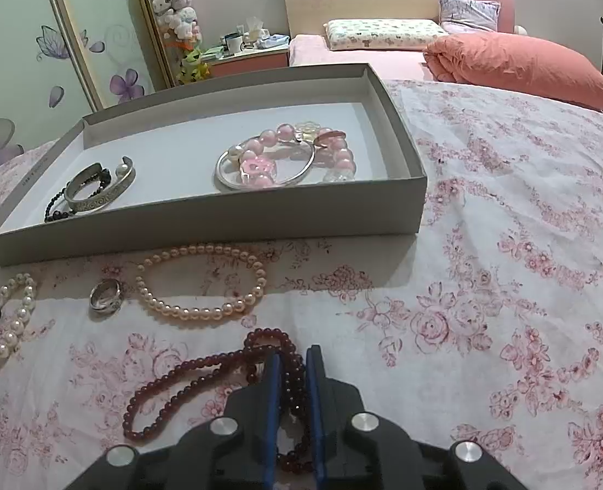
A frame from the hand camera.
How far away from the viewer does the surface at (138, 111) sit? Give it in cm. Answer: About 31.5 cm
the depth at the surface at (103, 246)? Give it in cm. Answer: About 17.7 cm
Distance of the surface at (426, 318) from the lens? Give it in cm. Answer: About 13.2 cm
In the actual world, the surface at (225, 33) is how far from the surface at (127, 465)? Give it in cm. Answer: About 230.4 cm
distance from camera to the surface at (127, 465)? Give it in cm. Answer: About 5.6 cm
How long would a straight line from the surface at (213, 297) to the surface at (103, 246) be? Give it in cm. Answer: About 8.5 cm
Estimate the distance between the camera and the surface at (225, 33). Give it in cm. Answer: About 181.7 cm
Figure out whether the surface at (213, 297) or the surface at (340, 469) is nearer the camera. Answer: The surface at (340, 469)
